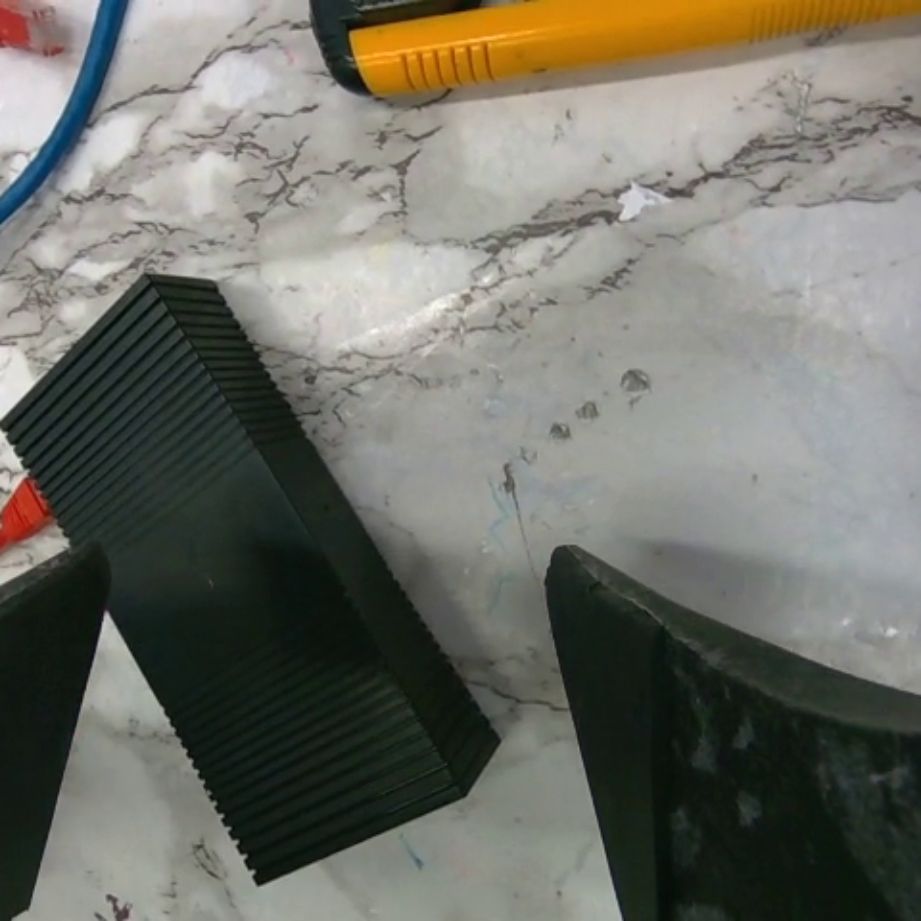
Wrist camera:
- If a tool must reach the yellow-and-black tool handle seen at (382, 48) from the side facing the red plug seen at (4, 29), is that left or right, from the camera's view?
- left
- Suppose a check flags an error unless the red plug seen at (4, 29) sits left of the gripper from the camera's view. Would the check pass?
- yes
